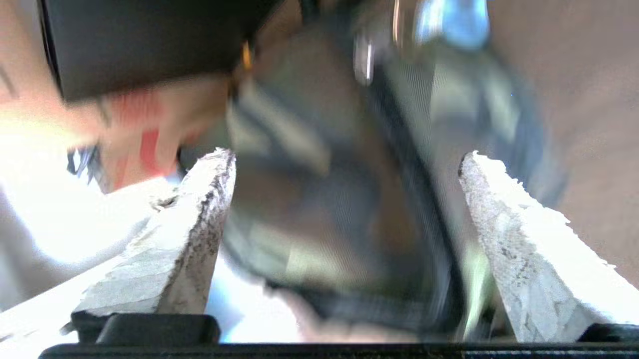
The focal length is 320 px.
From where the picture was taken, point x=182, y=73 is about 44.9cm away.
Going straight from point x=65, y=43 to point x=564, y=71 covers 42.5cm.
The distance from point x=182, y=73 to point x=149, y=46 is 9.4cm.
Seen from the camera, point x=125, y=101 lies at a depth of 45.8cm.
